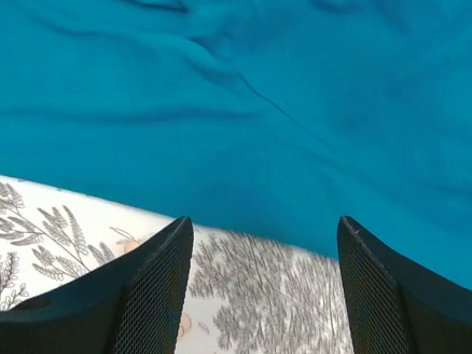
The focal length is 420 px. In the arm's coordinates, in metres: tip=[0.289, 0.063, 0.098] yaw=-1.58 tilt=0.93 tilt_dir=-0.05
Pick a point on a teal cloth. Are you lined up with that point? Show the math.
Teal cloth: at (273, 72)
Going straight down, the gripper lands at: (257, 216)
Offset right in the image ≈ 0.008 m
Offset up in the image ≈ 0.076 m
Image right, in the arm's axes = (cos(yaw), sin(yaw)) = (cos(-1.58), sin(-1.58)) = (-0.009, -1.000)
Image up, in the arm's axes = (-sin(yaw), cos(yaw)) = (1.000, -0.009)
Move = offset right · image right + offset up · image up = 0.008 · (-0.009, -1.000) + 0.076 · (1.000, -0.009) = (0.076, -0.009) m
New position = tip + move = (0.289, 0.063) + (0.076, -0.009) = (0.365, 0.054) m
Length of the move = √(0.076² + (-0.009)²) = 0.077 m
Lined up (within 0.02 m)? 0.077 ≥ 0.02, so no
